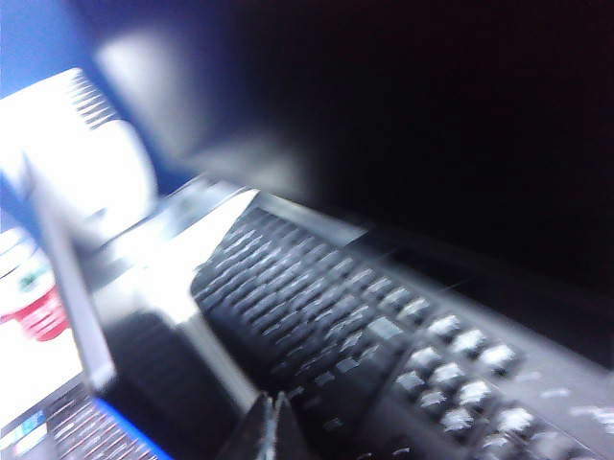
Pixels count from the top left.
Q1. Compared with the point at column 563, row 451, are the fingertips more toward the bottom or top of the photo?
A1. top

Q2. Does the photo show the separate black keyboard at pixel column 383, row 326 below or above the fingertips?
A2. above

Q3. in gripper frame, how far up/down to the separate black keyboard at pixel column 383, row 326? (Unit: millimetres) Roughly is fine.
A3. 149 millimeters down

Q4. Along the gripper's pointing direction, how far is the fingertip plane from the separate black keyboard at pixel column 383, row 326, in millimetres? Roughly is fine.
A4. 176 millimeters

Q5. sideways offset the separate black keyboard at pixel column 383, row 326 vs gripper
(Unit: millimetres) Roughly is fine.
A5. 58 millimeters right

